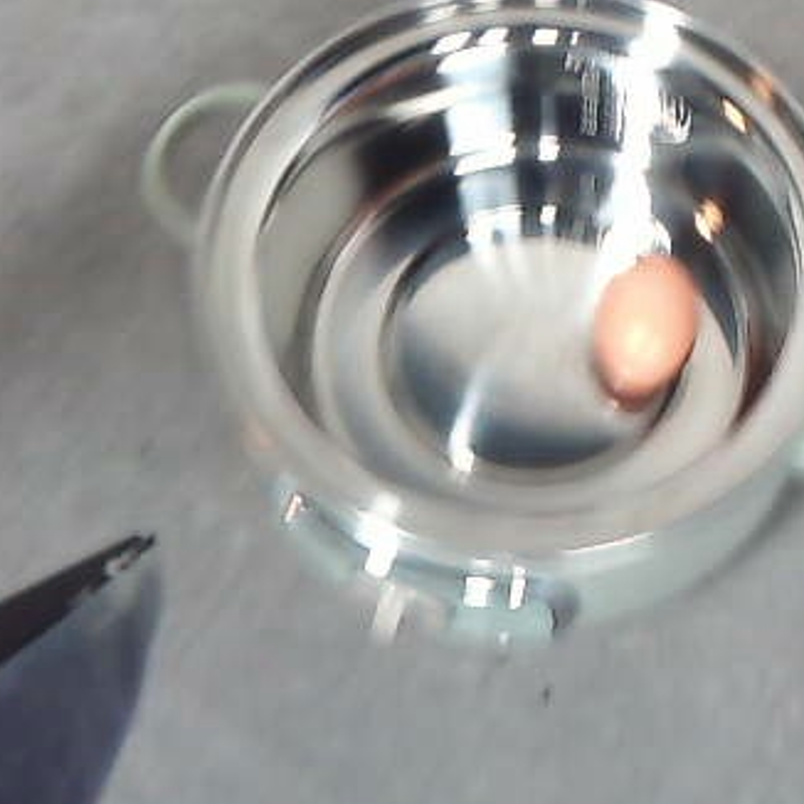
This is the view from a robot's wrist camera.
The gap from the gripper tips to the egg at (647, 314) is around 13.3 inches.
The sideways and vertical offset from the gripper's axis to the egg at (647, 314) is 1.6 inches right and 3.3 inches down.
